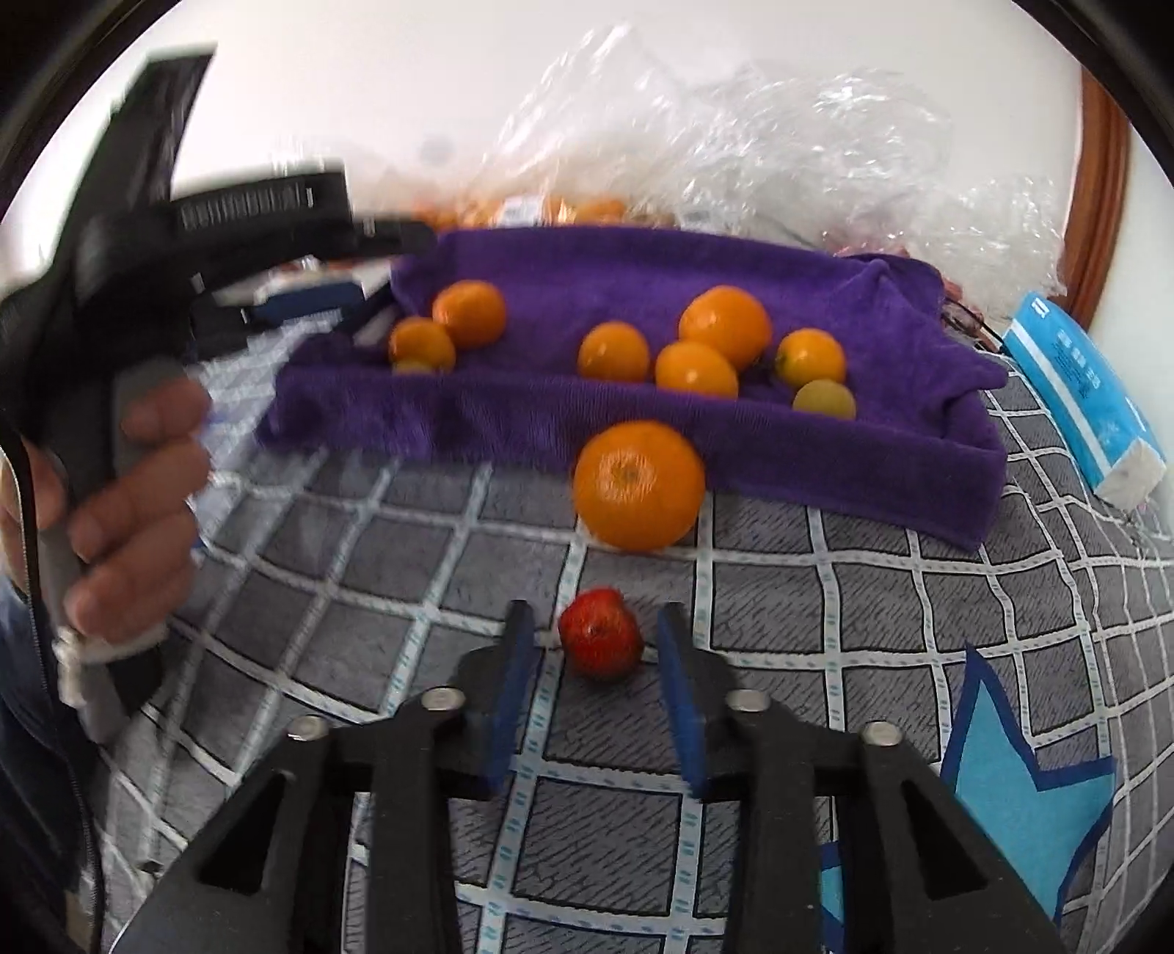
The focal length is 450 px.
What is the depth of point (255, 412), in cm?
21.0
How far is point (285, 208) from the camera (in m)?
0.080
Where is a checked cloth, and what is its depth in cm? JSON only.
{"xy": [808, 588], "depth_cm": 13.6}
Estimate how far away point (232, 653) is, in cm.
11.5
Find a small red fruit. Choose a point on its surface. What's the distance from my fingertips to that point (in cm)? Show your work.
Where the fingertips would meet: at (599, 625), depth ≈ 12.9 cm
Small red fruit: at (600, 641), depth ≈ 11.1 cm
Forward = object depth - fingertip depth = 11.1 - 12.9 = -1.8 cm
Right of the fingertips ≈ 0.0 cm
Down from the fingertips ≈ -0.1 cm
Distance = sqrt(forward^2 + right^2 + down^2) = sqrt((-1.8)^2 + 0.0^2 + (-0.1)^2) = 1.8 cm
